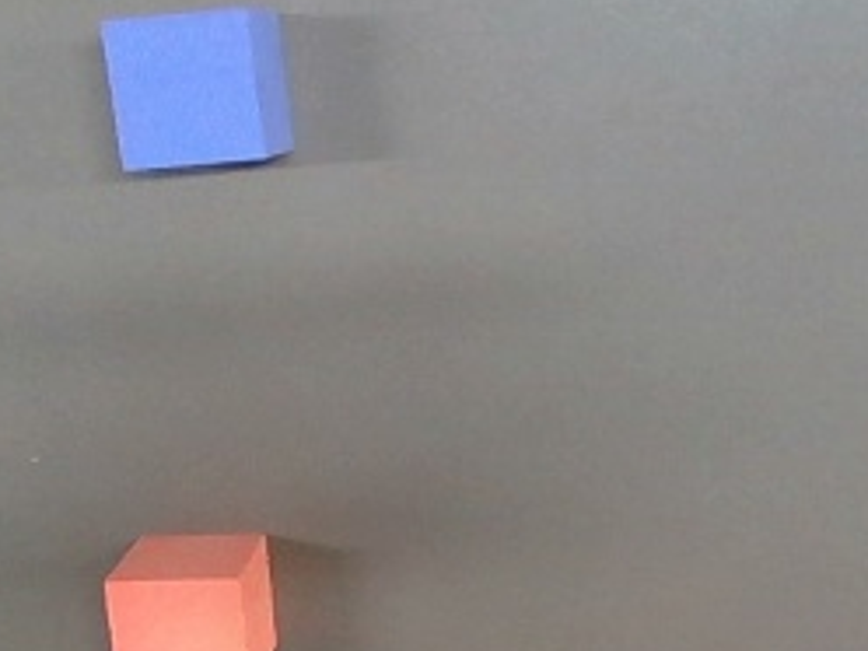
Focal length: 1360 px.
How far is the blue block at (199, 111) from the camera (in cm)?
53.1
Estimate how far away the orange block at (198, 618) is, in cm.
60.8
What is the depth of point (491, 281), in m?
0.618
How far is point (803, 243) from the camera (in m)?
0.609
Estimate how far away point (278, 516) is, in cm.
65.2
